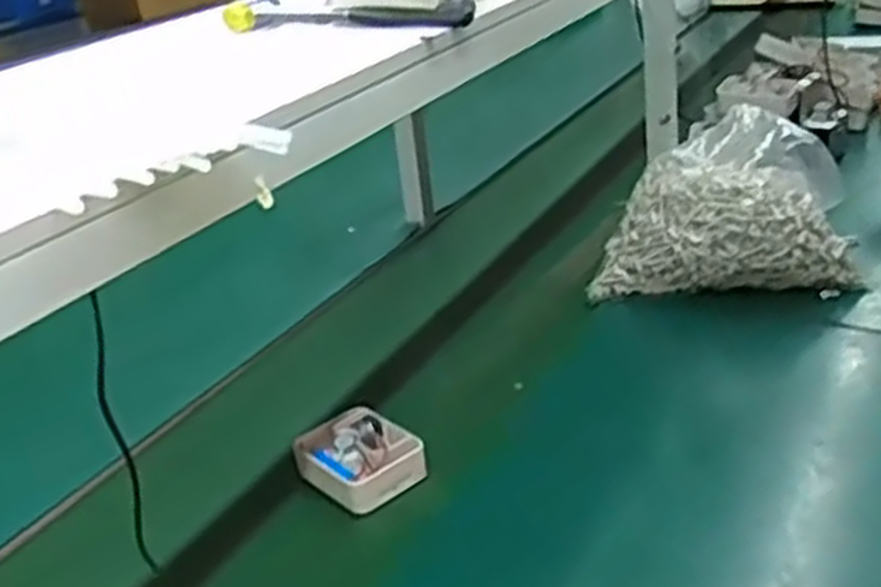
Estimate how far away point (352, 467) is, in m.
1.052
